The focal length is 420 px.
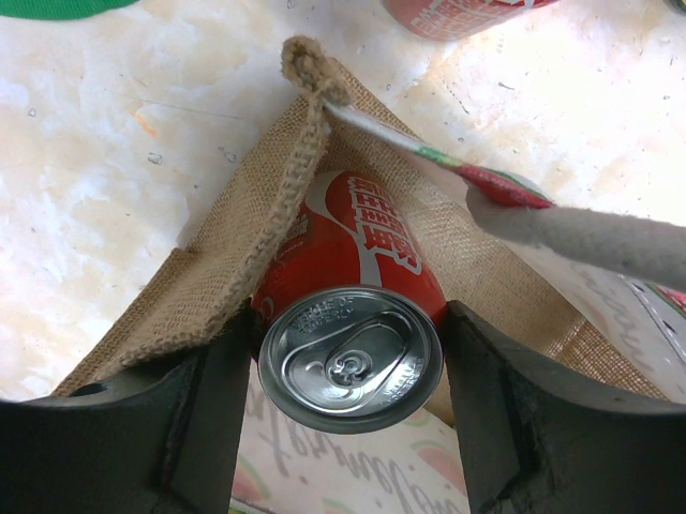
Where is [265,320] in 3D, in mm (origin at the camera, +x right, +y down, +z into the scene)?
(-25, 19, 124)

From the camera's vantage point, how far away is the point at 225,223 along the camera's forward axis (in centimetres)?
21.4

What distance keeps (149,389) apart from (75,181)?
0.197 m

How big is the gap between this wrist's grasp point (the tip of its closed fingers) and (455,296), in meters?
0.123

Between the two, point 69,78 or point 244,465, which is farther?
point 69,78

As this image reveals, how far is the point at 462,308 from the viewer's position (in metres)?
0.134

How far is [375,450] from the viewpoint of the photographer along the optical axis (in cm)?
22.0

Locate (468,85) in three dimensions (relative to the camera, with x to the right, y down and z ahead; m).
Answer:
(0.061, -0.088, 0.211)

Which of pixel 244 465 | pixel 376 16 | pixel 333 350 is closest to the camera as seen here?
pixel 333 350

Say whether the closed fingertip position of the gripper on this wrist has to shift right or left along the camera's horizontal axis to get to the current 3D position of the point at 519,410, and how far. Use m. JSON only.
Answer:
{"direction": "right", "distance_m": 0.031}

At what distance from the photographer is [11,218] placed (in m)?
0.228

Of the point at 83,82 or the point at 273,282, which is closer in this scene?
the point at 273,282

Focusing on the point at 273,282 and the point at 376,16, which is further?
the point at 376,16

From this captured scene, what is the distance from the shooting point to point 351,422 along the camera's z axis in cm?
12.9

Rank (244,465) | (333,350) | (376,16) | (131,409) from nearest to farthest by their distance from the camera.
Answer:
(131,409) < (333,350) < (244,465) < (376,16)

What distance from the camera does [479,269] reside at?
24.8 cm

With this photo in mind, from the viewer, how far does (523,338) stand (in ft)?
0.863

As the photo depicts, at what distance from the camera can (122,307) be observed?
0.822 ft

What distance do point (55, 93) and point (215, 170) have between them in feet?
0.278

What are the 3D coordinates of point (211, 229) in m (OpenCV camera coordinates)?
(-0.073, -0.015, 0.223)

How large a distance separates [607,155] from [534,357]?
184mm

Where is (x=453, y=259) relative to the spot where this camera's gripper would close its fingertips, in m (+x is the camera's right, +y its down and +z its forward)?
(0.061, -0.018, 0.096)

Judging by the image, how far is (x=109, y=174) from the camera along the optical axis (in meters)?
0.221

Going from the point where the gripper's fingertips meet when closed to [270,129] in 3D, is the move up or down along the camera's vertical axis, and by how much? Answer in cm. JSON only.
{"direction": "up", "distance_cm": 8.5}

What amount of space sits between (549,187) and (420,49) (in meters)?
0.104

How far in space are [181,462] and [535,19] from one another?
23.2 centimetres

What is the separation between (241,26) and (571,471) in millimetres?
215
